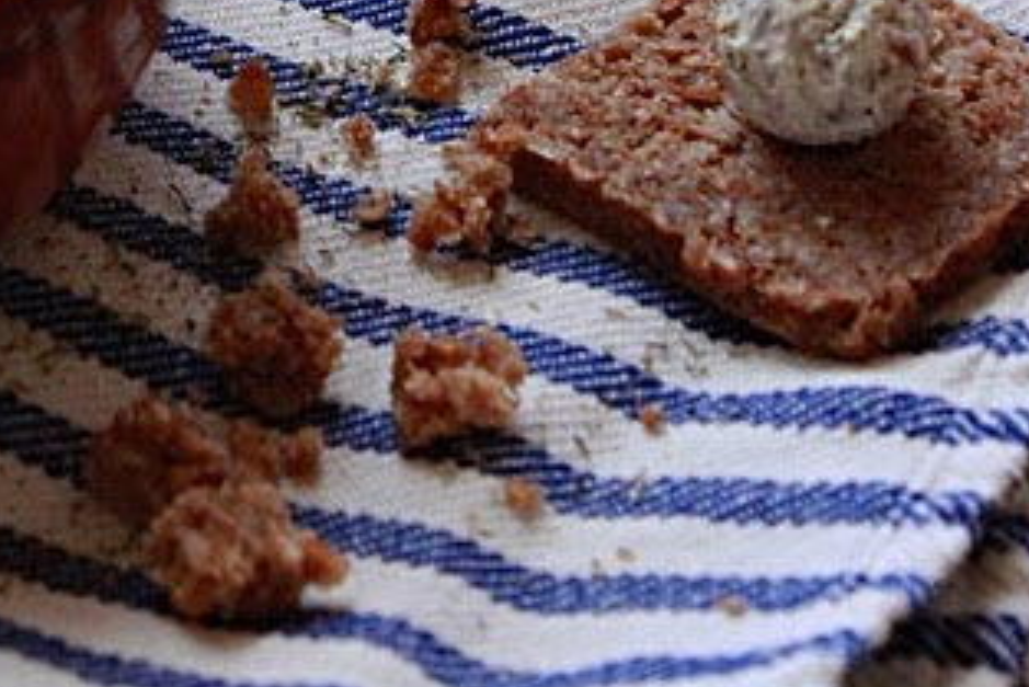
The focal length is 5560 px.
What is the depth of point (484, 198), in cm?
63.4
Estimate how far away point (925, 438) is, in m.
0.603
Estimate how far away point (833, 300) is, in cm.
61.7
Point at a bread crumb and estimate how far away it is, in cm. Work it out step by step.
Location: (185, 458)
Endpoints: (83, 468), (320, 448)
Size in the image = sqrt((320 - 83)^2 + (468 - 448)^2) = 238 px
True size ≈ 2.6 cm
Distance = focal length * true size / size in the image = 5560 * 2.6 / 238 = 60.7 cm
